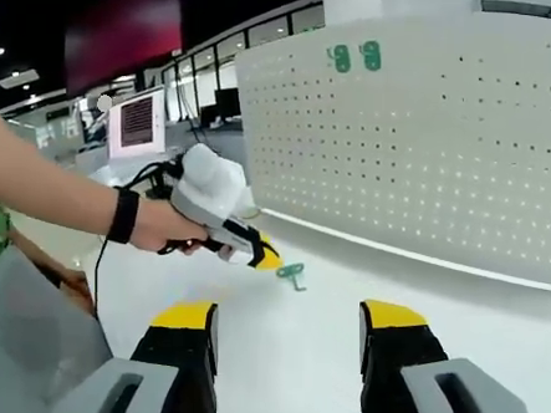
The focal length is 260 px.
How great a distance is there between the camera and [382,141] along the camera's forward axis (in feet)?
1.178

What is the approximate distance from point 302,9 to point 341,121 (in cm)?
390.4

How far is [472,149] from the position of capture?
0.874 feet

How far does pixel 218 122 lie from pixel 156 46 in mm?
2330

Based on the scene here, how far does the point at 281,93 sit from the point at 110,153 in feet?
2.600

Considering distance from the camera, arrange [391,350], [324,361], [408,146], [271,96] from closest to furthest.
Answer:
[391,350] → [324,361] → [408,146] → [271,96]

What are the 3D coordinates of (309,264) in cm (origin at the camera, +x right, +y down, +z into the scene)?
(5.4, 9.6, 42.4)

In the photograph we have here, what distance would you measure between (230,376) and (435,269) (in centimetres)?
32.7

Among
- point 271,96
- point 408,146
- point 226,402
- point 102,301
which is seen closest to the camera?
point 226,402

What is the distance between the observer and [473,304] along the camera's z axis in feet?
0.867

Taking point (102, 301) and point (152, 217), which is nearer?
point (152, 217)

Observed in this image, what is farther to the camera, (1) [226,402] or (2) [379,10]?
(2) [379,10]

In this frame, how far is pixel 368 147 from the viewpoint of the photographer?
380 mm

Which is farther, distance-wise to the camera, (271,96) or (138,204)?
(271,96)

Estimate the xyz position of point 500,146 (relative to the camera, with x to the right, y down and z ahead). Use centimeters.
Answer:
(28.2, -6.9, 23.4)

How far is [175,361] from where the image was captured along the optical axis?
0.220 feet

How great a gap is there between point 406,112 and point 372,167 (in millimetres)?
104

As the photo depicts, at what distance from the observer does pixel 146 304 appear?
1.176 ft

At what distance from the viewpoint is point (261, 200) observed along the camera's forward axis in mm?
625

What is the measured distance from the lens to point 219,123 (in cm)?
282.1

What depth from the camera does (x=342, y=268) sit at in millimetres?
401

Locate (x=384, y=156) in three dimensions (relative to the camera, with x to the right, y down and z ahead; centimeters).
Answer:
(16.4, -7.4, 36.6)

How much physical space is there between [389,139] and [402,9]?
269.0 centimetres
